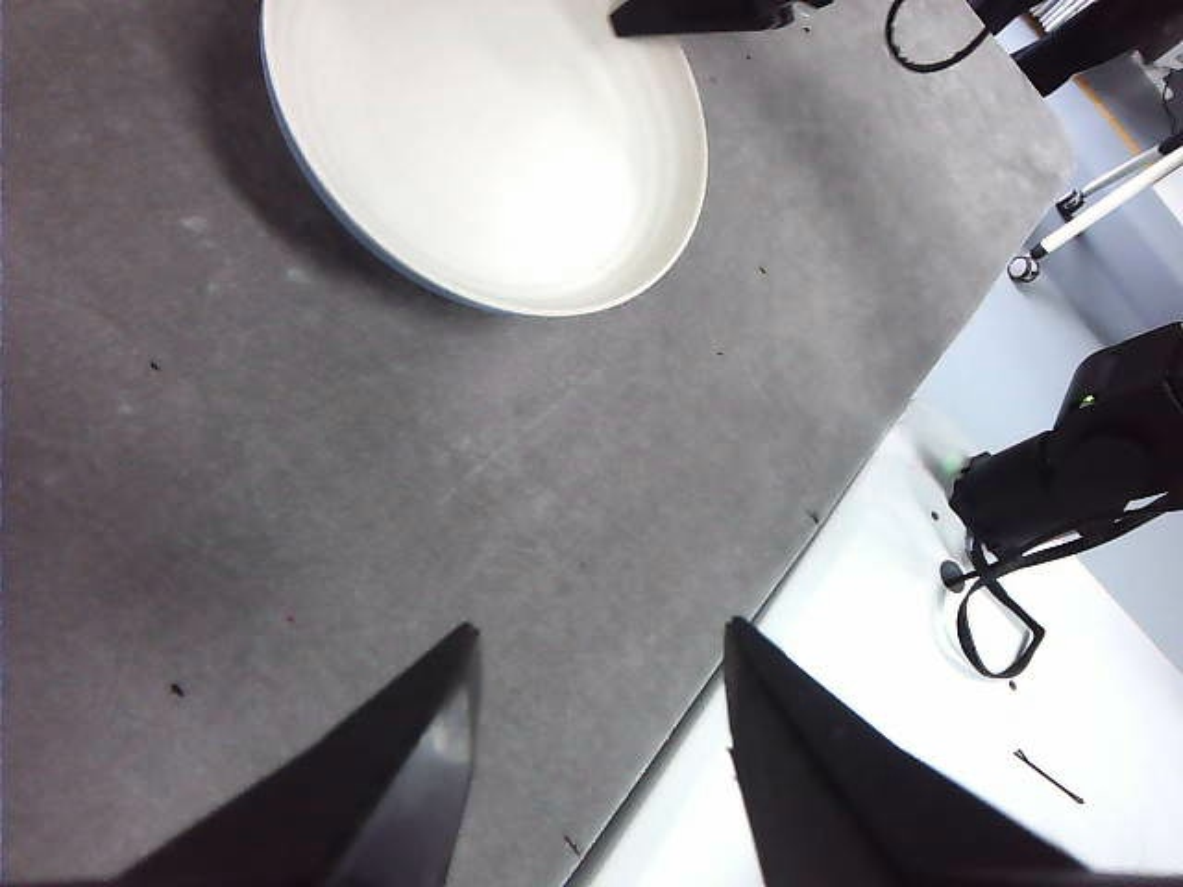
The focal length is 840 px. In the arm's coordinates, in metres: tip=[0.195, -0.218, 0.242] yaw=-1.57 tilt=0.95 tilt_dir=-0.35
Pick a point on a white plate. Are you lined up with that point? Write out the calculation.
White plate: at (511, 148)
Going straight down, the gripper lands at: (336, 808)
Gap right in the image ≈ 0.031 m
Gap up in the image ≈ 0.303 m
Image right, in the arm's axes = (cos(yaw), sin(yaw)) = (cos(-1.57), sin(-1.57)) = (0.001, -1.000)
Image up, in the arm's axes = (-sin(yaw), cos(yaw)) = (1.000, 0.001)
Move = gap right × image right + gap up × image up = 0.031 × (0.001, -1.000) + 0.303 × (1.000, 0.001) = (0.303, -0.031) m
Goal = tip + move = (0.195, -0.218) + (0.303, -0.031) = (0.498, -0.249) m
Distance to move = √(0.303² + (-0.031)²) = 0.305 m
Lined up (within 0.02 m)? 0.305 ≥ 0.02, so no
